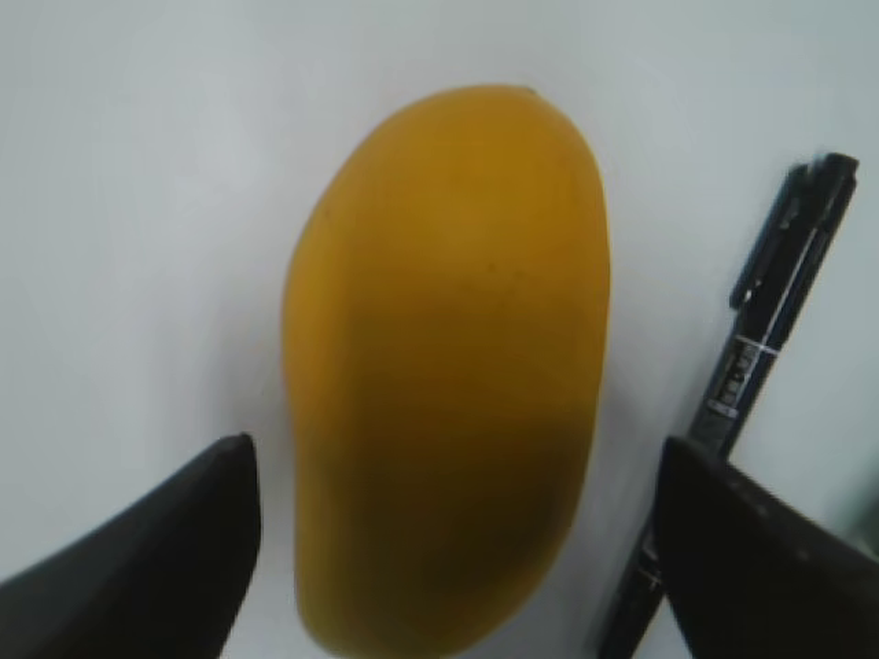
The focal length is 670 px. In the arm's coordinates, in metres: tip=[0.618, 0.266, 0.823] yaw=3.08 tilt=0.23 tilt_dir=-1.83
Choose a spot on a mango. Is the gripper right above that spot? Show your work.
Mango: at (447, 363)
Going straight down, the gripper lands at: (452, 484)
Gap right in the image ≈ -0.001 m
Gap up in the image ≈ 0.024 m
Image right, in the arm's axes = (cos(yaw), sin(yaw)) = (cos(3.08), sin(3.08)) = (-0.998, 0.062)
Image up, in the arm's axes = (-sin(yaw), cos(yaw)) = (-0.062, -0.998)
Move = gap right · image right + gap up · image up = -0.001 · (-0.998, 0.062) + 0.024 · (-0.062, -0.998) = (0.000, -0.024) m
Goal = tip + move = (0.618, 0.266) + (0.000, -0.024) = (0.618, 0.242) m
Distance to move = √(0.000² + (-0.024)²) = 0.024 m
Lined up (within 0.02 m)? 0.024 ≥ 0.02, so no
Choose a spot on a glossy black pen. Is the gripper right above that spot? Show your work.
Glossy black pen: at (749, 378)
Going straight down, the gripper lands at: (452, 484)
Gap right in the image ≈ 0.073 m
Gap up in the image ≈ 0.009 m
Image right, in the arm's axes = (cos(yaw), sin(yaw)) = (cos(3.08), sin(3.08)) = (-0.998, 0.062)
Image up, in the arm's axes = (-sin(yaw), cos(yaw)) = (-0.062, -0.998)
Move = gap right · image right + gap up · image up = 0.073 · (-0.998, 0.062) + 0.009 · (-0.062, -0.998) = (-0.073, -0.004) m
Goal = tip + move = (0.618, 0.266) + (-0.073, -0.004) = (0.545, 0.262) m
Distance to move = √((-0.073)² + (-0.004)²) = 0.073 m
Lined up (within 0.02 m)? 0.073 ≥ 0.02, so no
